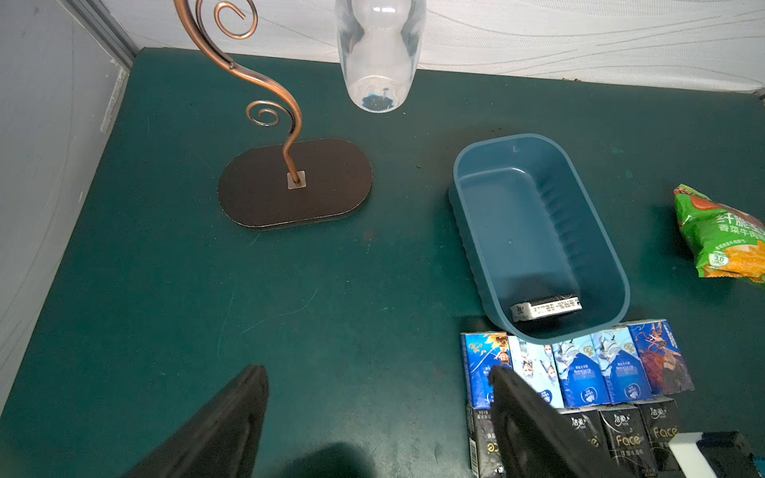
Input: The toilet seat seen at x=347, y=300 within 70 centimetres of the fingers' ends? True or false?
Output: Toilet seat not visible
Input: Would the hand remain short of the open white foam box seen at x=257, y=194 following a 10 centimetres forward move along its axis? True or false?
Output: Not visible
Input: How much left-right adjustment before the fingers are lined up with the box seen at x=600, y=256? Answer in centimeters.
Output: 26.9 to the right
